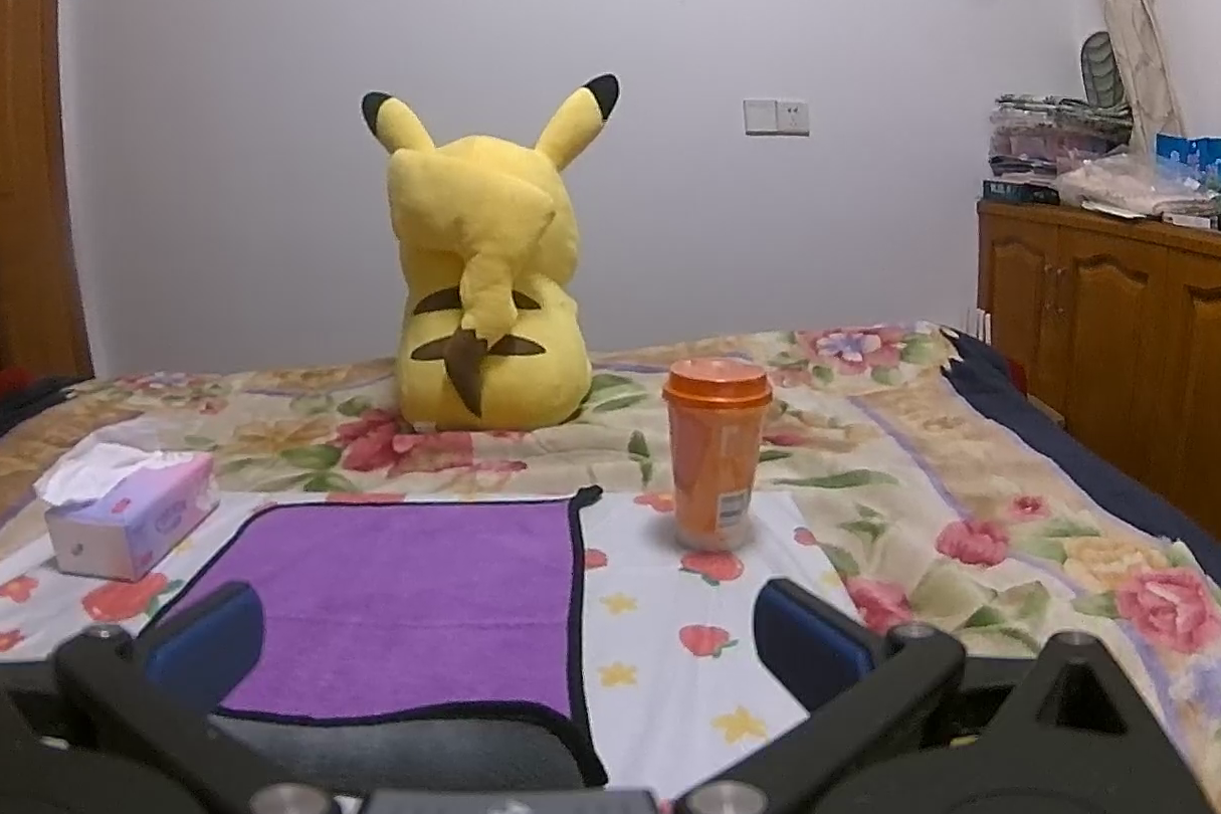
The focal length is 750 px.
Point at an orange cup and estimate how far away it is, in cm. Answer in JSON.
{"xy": [713, 462], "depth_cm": 51.8}
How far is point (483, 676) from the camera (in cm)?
41.0
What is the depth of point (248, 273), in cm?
187.7
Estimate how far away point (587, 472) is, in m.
0.74
